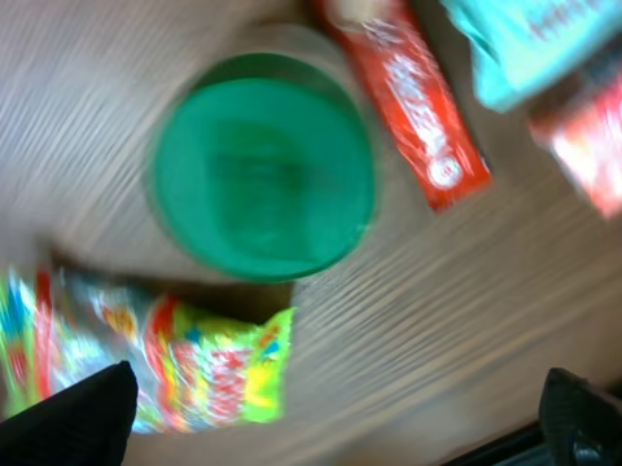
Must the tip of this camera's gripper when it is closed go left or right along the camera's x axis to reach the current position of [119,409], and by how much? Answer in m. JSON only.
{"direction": "left", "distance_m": 0.046}

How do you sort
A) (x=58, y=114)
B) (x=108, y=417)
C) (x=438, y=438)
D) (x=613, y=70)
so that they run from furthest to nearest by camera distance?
(x=438, y=438) > (x=58, y=114) > (x=613, y=70) > (x=108, y=417)

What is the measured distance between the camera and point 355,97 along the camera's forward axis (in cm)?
18.8

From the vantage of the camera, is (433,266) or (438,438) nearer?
(433,266)

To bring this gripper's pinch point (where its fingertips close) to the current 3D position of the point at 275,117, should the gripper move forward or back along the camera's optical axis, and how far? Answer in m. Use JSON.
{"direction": "forward", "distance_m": 0.090}

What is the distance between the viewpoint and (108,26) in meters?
0.176

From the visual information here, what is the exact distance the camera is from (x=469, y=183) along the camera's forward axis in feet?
0.660

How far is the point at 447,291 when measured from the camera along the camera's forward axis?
25.5 centimetres

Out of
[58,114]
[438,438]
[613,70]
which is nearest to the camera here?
[613,70]

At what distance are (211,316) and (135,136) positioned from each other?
0.353 feet

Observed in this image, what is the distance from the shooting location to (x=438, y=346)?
0.934 feet

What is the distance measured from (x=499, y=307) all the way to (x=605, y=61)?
0.508 ft

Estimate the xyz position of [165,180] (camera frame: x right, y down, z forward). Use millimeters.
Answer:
(-71, -26, 211)

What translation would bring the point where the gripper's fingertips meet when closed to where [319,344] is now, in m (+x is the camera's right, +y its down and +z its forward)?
(0.000, 0.042, 0.191)

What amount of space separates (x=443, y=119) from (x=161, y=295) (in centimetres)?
18.7

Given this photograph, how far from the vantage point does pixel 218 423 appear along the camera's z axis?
0.305 meters

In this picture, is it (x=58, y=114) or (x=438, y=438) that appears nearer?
(x=58, y=114)

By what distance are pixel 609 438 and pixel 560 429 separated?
0.052ft

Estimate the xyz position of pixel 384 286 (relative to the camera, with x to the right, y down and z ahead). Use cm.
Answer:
(4.5, 3.3, 25.4)

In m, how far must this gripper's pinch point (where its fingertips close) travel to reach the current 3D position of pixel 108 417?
0.047

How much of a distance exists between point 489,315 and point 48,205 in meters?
0.265

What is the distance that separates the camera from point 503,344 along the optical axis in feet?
0.928

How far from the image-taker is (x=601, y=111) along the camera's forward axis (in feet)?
0.531

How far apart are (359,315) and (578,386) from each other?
19.4 centimetres

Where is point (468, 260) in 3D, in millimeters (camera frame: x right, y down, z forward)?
(92, 16, 241)

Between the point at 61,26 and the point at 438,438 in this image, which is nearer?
the point at 61,26

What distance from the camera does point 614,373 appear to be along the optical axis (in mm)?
301
